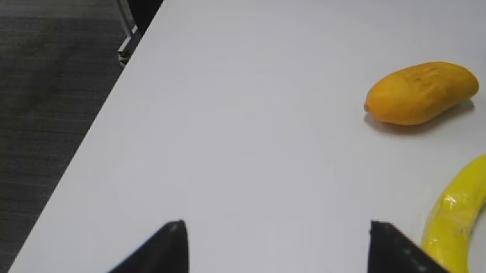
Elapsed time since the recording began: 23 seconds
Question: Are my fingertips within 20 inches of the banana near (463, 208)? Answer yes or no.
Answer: Yes.

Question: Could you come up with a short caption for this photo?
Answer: Gripper's view of a tabletop

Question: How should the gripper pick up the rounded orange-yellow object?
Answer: Close the jaws gently across its narrower middle so it doesn't roll or slip away.

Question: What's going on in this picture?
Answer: A white table holds a plump orange-yellow, mango-like object and a curved yellow banana-like object on the right, with dark blurry gripper tips at the bottom edge and a dark grey floor to the left.

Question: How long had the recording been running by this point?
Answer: It had been running for 23 seconds.

